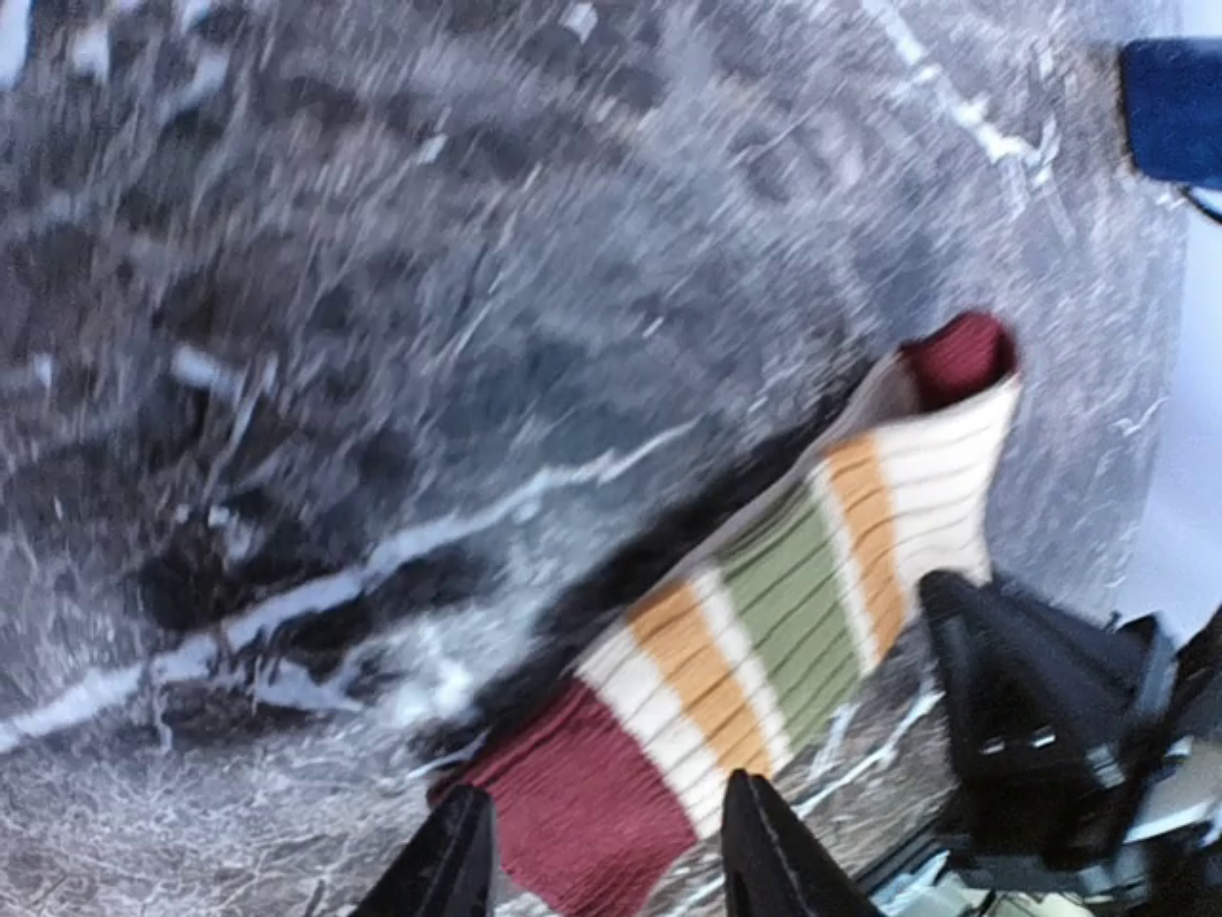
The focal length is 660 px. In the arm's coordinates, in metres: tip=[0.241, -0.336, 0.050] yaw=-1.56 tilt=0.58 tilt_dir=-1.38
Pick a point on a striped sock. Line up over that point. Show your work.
Striped sock: pixel (722, 673)
Where the gripper would land: (503, 689)
Gap right in the picture ≈ 0.046 m
Gap up in the picture ≈ -0.007 m (as if seen from straight overhead; perspective puts the point's pixel above the landing spot)
Picture right, in the arm's axes = (cos(yaw), sin(yaw)) = (cos(-1.56), sin(-1.56)) = (0.011, -1.000)
Picture up, in the arm's axes = (-sin(yaw), cos(yaw)) = (1.000, 0.011)
Move = gap right × picture right + gap up × picture up = 0.046 × (0.011, -1.000) + (-0.007) × (1.000, 0.011) = (-0.006, -0.046) m
New position = tip + move = (0.241, -0.336) + (-0.006, -0.046) = (0.235, -0.382) m
Distance to move = √((-0.006)² + (-0.046)²) = 0.046 m
Lined up before moving (within 0.02 m)? 0.046 ≥ 0.02, so no
